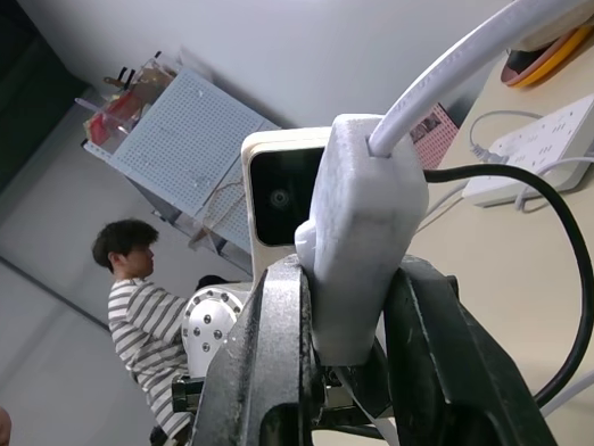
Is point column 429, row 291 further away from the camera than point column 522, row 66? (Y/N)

N

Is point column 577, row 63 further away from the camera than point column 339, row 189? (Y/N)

Y

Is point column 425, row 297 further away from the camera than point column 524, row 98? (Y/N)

N

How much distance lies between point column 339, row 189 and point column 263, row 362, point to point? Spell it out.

one inch

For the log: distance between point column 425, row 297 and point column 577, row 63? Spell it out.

twenty-four inches

